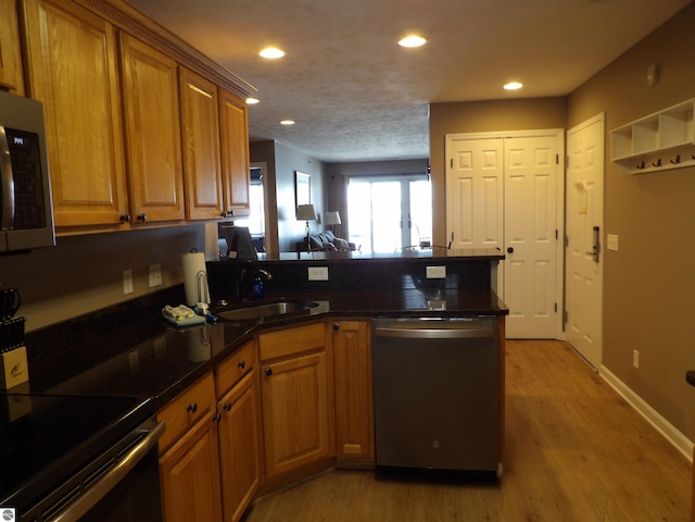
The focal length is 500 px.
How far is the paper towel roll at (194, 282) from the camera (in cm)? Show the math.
Edge pixels: (191, 252), (197, 303)
True size: about 28.3 cm
Size in the image = sqrt((197 - 191)^2 + (303 - 252)^2) = 51 px
Distance = focal length * true size / size in the image = 500 * 28.3 / 51 = 277.5 cm
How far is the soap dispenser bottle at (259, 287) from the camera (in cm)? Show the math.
Edge pixels: (258, 276), (259, 299)
True size: about 13.5 cm
Size in the image = sqrt((259 - 258)^2 + (299 - 276)^2) = 23 px
Distance = focal length * true size / size in the image = 500 * 13.5 / 23 = 293.5 cm
